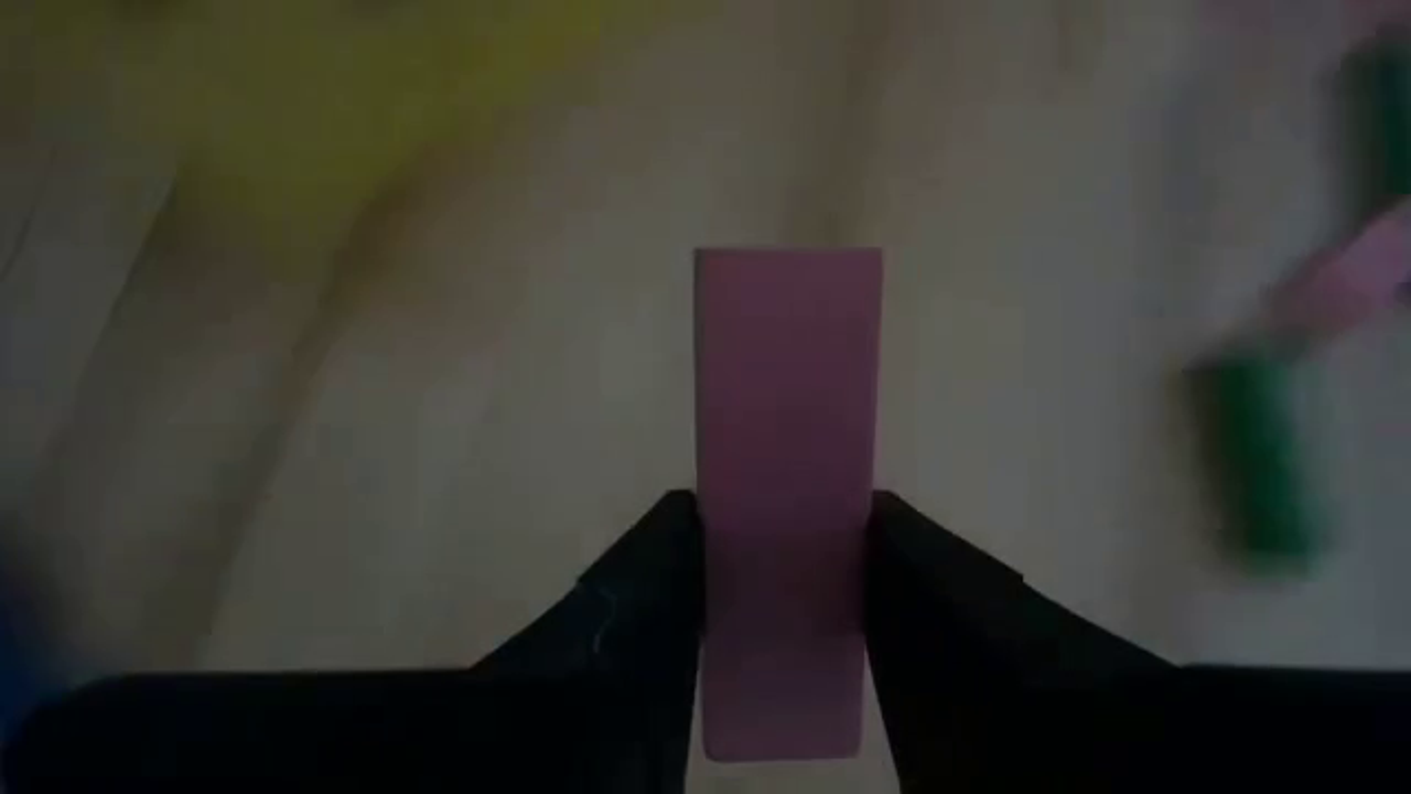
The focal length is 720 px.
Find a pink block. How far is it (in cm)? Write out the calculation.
Location: (785, 301)
Edge pixels: (699, 505), (869, 505)
Size in pixels = 869 - 699 = 170 px
True size: about 2.2 cm
Depth = focal length * true size / size in pixels = 720 * 2.2 / 170 = 9.3 cm
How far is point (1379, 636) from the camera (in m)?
0.238
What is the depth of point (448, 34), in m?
0.211
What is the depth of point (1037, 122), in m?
0.254
